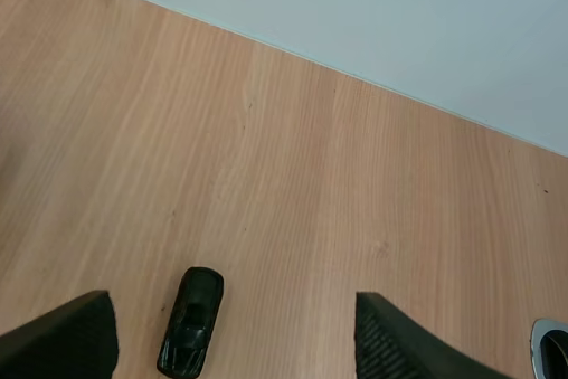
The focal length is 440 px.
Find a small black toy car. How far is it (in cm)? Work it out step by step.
Position in the image: (190, 322)
Edges: (175, 378), (207, 269)
Size in pixels = sqrt((207 - 175)^2 + (378 - 269)^2) = 114 px
Real size ≈ 6.7 cm
Distance from the camera = focal length * real size / size in pixels = 440 * 6.7 / 114 = 25.9 cm
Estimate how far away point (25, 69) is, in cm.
31.7
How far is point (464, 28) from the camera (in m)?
0.35
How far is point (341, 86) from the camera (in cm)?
40.7
